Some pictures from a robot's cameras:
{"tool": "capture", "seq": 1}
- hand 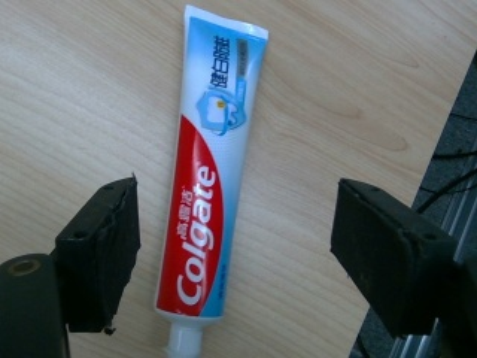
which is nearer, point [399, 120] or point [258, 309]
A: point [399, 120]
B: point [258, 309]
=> B
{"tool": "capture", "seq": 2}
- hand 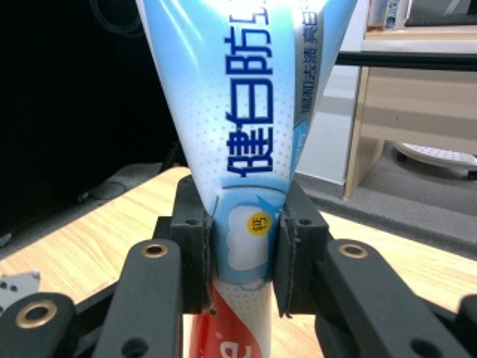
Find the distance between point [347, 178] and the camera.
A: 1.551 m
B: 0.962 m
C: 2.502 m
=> A
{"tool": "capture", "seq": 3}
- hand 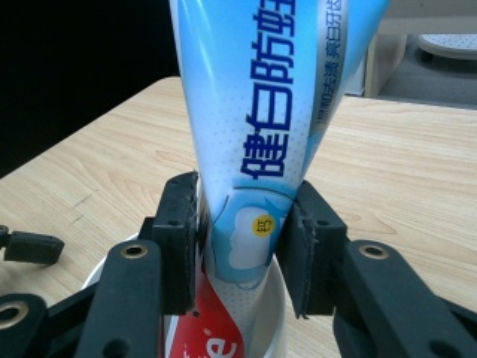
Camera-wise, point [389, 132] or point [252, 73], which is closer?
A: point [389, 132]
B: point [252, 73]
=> B
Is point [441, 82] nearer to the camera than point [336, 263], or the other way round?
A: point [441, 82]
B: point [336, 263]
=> B
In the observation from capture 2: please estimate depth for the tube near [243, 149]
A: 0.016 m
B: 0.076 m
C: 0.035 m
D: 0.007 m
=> B
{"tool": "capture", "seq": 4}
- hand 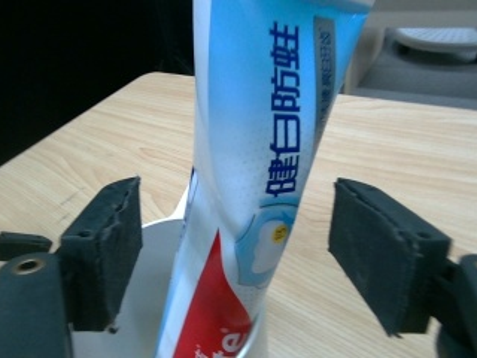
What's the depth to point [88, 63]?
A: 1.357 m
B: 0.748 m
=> A
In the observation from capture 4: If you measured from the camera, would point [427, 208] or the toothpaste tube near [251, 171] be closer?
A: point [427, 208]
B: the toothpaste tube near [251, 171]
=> B
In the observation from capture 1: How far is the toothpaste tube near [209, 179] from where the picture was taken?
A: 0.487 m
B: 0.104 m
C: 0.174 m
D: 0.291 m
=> C
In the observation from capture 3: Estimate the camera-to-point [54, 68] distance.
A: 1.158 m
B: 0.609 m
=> A
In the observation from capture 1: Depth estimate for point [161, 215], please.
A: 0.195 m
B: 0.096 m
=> A
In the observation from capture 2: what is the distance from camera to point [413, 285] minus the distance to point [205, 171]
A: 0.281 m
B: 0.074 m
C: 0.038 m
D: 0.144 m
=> A
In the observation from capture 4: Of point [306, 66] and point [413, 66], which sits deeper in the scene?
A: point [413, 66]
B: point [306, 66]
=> A
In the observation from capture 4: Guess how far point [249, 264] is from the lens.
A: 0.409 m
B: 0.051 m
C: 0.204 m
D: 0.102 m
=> D
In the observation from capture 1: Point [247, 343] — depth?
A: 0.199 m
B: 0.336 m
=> A
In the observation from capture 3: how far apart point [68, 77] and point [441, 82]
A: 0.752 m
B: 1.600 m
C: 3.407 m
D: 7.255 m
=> B
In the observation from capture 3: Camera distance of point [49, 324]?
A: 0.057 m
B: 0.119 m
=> A
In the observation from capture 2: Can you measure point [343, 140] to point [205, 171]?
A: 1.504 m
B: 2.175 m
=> A
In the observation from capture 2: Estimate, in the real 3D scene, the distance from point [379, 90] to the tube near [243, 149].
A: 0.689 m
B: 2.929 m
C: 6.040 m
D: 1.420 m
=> D
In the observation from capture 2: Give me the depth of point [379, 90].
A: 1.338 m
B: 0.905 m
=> A
